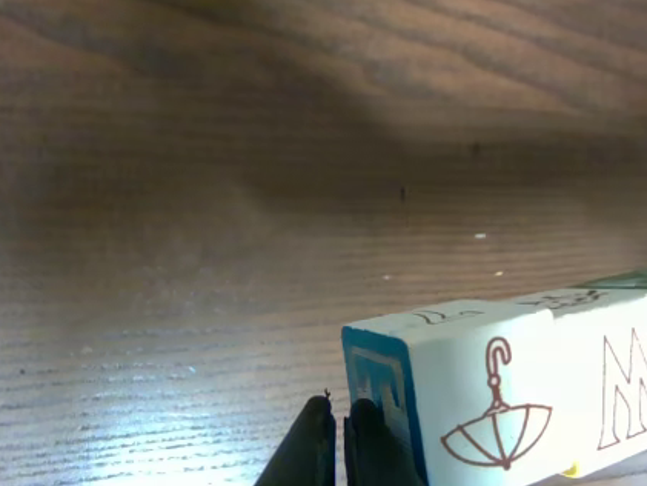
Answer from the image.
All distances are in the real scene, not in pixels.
> How far from point (x=19, y=129) is point (x=612, y=23)?
About 9.6 inches.
> Range to point (x=282, y=334)?
Close to 6.8 inches.
> What distance is point (x=19, y=129) from the camera at?
5.8 inches from the camera.
> What depth would a depth sensor at the camera report for point (x=497, y=82)?
Point (x=497, y=82) sits about 8.0 inches away.
> Can you tell me which is farther away, point (x=223, y=283) or point (x=612, y=23)?
That would be point (x=612, y=23).
> Tell me the distance from the viewpoint to point (x=292, y=468).
Estimated at 2.6 inches.
> Please report the distance between the lens and point (x=534, y=49).
I'd estimate 8.2 inches.
